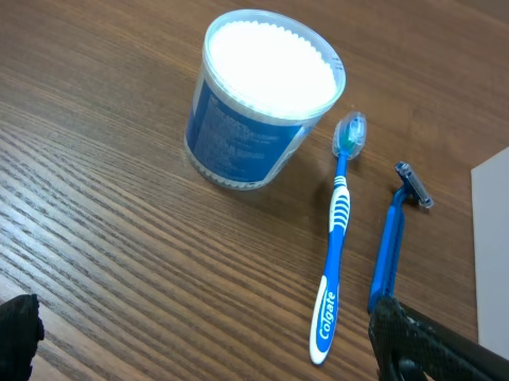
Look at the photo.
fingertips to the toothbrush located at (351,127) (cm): 22
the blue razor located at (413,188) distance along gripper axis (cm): 16
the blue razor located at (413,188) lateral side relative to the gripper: right
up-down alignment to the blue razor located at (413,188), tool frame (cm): 4 down
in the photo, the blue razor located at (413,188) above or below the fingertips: above
